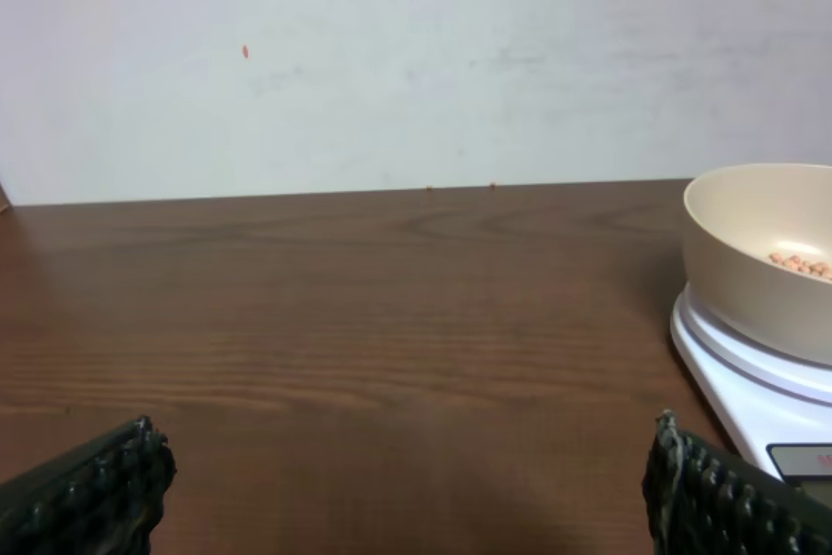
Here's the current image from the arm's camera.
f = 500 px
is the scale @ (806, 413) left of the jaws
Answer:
No.
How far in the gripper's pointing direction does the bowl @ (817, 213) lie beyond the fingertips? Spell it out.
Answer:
Twenty-six centimetres.
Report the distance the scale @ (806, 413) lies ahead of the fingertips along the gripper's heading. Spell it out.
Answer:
Fourteen centimetres.
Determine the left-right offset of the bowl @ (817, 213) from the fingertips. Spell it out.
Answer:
Right twenty-nine centimetres.
